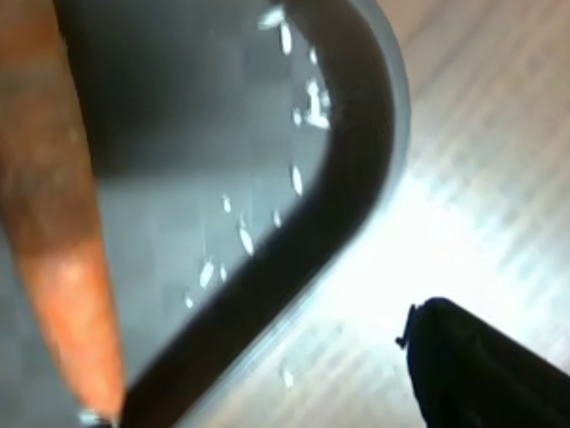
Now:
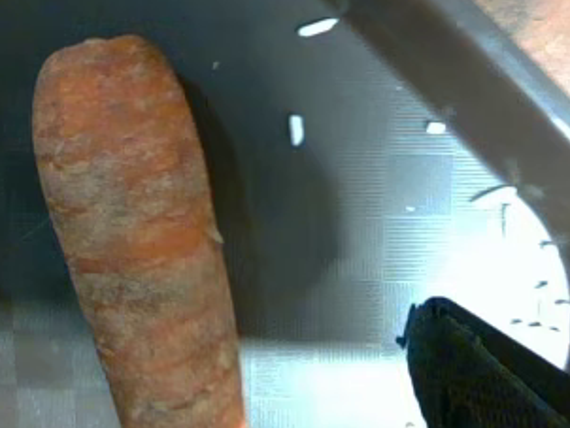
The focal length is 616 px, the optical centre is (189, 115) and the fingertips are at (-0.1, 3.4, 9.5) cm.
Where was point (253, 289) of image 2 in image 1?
[101, 124]
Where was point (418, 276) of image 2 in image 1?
[221, 93]
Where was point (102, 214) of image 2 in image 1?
out of view
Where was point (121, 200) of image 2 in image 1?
out of view
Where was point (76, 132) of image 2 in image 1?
out of view
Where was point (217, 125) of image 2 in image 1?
out of view
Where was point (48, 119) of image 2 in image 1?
out of view
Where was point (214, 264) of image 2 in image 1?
[61, 64]
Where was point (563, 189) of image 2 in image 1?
[319, 11]
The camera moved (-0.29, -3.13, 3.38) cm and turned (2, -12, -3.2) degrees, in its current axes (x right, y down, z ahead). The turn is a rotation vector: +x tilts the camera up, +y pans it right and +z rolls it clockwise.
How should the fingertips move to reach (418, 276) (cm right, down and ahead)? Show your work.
Same point in image 1: (221, 93)
Lens distortion: small
Without the rotation = (221, 93) rotated by (-2, 12, 3.2) degrees = (354, 120)
Disparity in y = 120 − 276 = -156 px
Pixels from centre = 120 − 115 = 5 px
Depth = (focal length × move down − pixels from centre × move ahead) / disparity = (616 × (-3.13) − 5 × 3.38) / (-156) = (-1928.08 − 16.9) / (-156) = -1944.98 / (-156) = 12.5 cm
Right of the camera = (x − centre x) × depth / focal length = (418 − 189) × 12.5 / 616 = 4.6 cm
Down from the camera = (y − centre y) × depth / focal length = (276 − 115) × 12.5 / 616 = 3.3 cm
Offset = (right, down, depth) − fingertips = (4.6, 3.3, 12.5) − (-0.1, 3.4, 9.5) = (4.7, -0.1, 3.0) cm
Would the fingertips close on that exact spot? no
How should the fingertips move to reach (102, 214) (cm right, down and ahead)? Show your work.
Same point in image 1: out of view, so can't triangulate
Depth ≈ 9.3 cm
Right of the camera = (x − centre x) × depth / focal length = (102 − 189) × 9.3 / 616 = -1.3 cm
Down from the camera = (y − centre y) × depth / focal length = (214 − 115) × 9.3 / 616 = 1.5 cm
Offset = (right, down, depth) − fingertips = (-1.3, 1.5, 9.3) − (-0.1, 3.4, 9.5) = (-1.2, -1.9, -0.2) cm
Would the fingertips close on that exact spot? maybe
